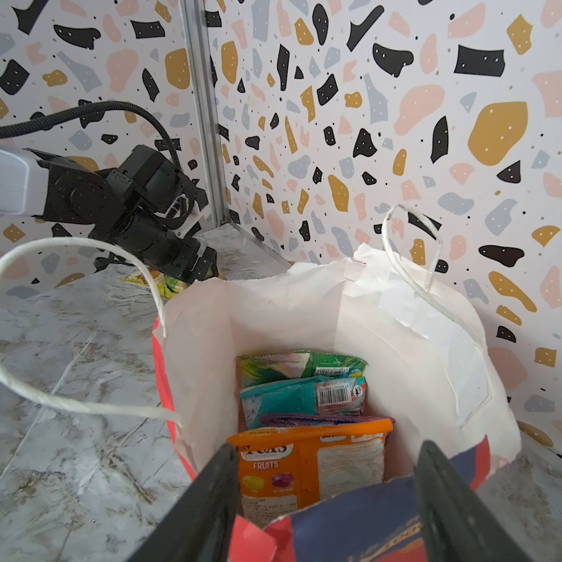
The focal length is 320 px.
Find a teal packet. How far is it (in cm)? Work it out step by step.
Location: (321, 395)
Endpoints: (242, 408), (365, 392)
Size in the image = √((365 − 242)² + (408 − 392)²) = 124 px
Actual size ≈ 12.9 cm
Distance = focal length × actual size ÷ size in the image = 320 × 12.9 ÷ 124 = 33.3 cm
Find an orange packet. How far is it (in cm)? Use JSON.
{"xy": [299, 465], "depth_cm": 25.4}
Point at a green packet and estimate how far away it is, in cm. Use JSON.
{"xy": [262, 369], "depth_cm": 32.4}
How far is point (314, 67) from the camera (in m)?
0.481
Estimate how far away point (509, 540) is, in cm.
6.1
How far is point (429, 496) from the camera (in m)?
0.084
